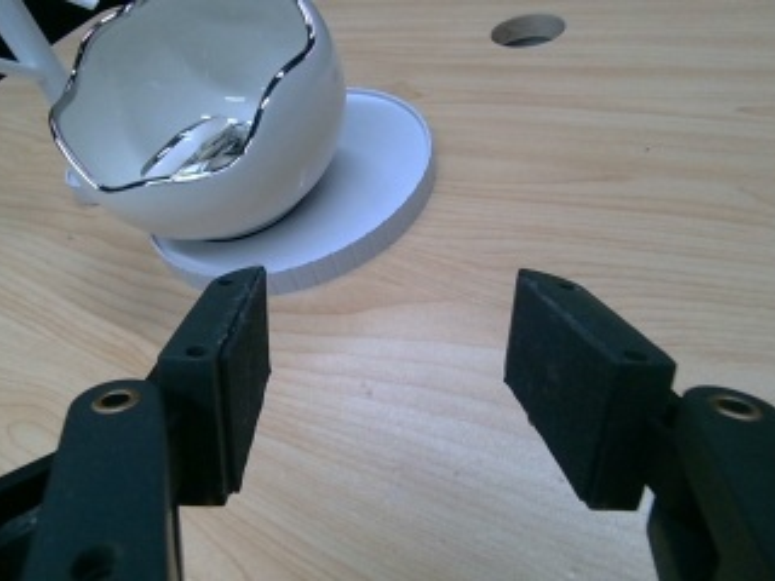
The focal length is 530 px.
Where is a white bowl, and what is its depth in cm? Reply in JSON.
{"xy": [197, 107], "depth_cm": 29.9}
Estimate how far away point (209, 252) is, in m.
0.268
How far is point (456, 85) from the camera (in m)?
0.343
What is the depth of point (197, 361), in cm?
7.2
